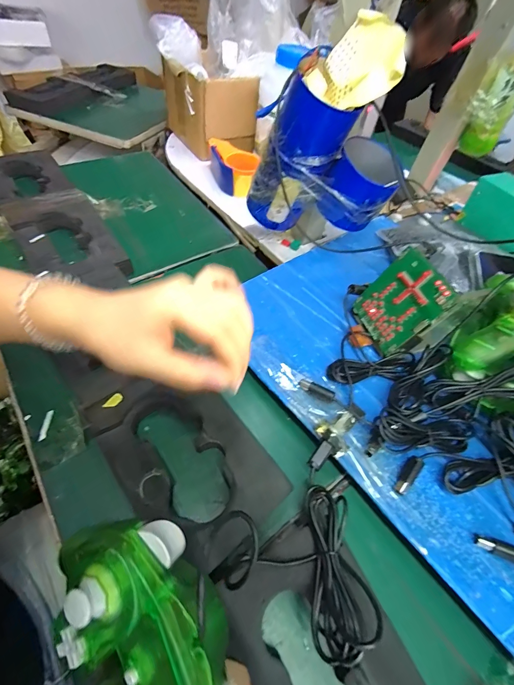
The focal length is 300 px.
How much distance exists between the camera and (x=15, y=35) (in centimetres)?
151.3

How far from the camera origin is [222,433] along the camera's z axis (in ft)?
1.021

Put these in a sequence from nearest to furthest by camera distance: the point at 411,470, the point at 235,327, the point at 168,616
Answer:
the point at 168,616 → the point at 235,327 → the point at 411,470

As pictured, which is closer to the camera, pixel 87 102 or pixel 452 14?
pixel 87 102

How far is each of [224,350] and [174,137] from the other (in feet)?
2.659

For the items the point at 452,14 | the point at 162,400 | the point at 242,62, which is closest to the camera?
the point at 162,400

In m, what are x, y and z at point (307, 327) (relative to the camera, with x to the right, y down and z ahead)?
(0.069, -0.020, 0.410)

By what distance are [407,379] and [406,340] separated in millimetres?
46

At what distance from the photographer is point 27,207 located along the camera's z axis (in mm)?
513

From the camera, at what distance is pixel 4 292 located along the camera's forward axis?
0.813 feet

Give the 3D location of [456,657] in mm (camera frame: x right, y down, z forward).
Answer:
(170, 269, 256)

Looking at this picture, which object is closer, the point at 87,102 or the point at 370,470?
the point at 370,470

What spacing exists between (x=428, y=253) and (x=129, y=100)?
1029mm

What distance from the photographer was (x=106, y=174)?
0.690m

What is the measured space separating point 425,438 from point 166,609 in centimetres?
27.1

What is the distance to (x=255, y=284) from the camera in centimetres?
44.8

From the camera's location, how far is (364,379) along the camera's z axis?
0.370 m

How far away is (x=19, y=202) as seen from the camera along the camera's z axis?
0.518 meters

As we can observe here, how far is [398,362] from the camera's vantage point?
38.3cm

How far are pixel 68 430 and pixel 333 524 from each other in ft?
0.963

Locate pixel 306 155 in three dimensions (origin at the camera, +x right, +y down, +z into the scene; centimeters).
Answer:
(6.4, -24.0, 38.4)

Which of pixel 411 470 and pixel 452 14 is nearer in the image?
pixel 411 470

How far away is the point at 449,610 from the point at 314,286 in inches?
15.35
